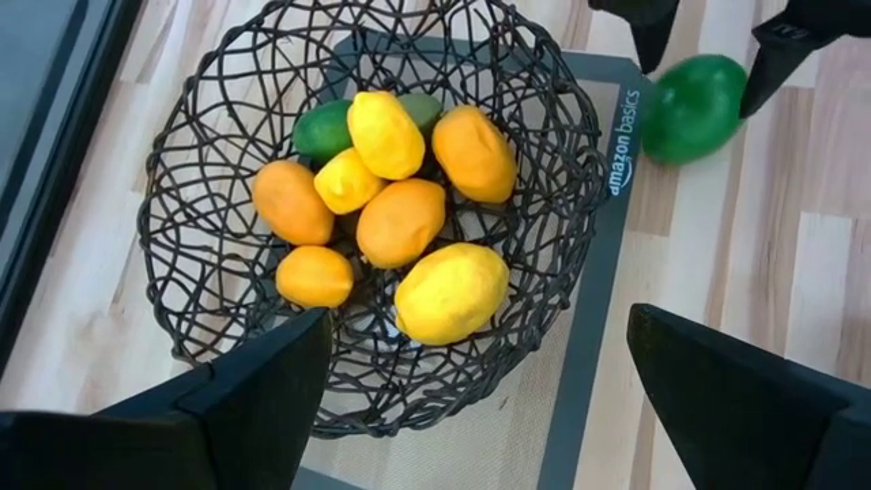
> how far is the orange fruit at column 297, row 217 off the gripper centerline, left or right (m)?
0.122 to the left
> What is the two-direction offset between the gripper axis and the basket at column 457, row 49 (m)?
0.005 to the right, 0.091 up
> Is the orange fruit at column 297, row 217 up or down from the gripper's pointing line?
down
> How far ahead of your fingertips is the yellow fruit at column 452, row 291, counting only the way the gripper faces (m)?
0.167
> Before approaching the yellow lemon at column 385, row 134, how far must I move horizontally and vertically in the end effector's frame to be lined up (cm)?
4.8 to the left, 2.7 up
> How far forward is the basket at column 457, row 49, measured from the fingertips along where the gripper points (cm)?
34.9
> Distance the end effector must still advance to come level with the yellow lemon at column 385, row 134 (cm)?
21.5
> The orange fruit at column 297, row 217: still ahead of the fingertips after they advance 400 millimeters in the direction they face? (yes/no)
No
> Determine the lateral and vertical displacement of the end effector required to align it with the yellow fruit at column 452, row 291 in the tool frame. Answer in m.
0.002 to the left, 0.070 down
